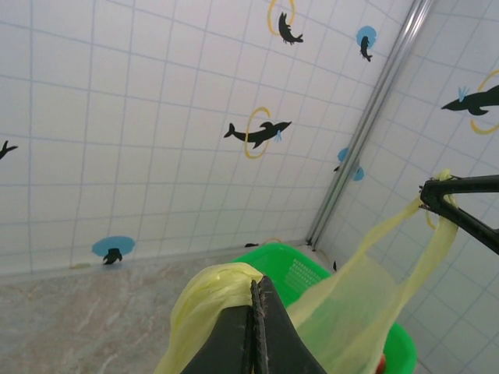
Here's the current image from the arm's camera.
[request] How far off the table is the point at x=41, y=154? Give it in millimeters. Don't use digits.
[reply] two hundred forty-nine millimetres
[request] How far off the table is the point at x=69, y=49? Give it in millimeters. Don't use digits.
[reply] four hundred twenty-nine millimetres
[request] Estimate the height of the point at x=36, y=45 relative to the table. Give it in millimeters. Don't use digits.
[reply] four hundred twenty-four millimetres
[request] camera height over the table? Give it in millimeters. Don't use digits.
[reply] five hundred four millimetres
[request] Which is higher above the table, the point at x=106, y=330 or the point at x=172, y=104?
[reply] the point at x=172, y=104
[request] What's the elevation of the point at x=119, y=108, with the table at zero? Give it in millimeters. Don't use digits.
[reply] three hundred fifty millimetres
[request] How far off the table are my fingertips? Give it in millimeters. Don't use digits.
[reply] four hundred thirty-eight millimetres
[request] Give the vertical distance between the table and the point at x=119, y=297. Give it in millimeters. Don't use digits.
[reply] zero millimetres
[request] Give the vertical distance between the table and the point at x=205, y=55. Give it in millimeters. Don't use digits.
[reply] four hundred seventy-five millimetres
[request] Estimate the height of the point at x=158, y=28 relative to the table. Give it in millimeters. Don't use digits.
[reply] four hundred ninety-six millimetres
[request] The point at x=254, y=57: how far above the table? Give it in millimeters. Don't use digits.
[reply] four hundred ninety-seven millimetres
